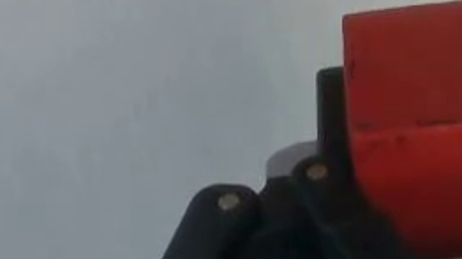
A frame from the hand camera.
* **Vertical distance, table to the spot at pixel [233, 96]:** 0.0 centimetres
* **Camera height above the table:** 38.4 centimetres
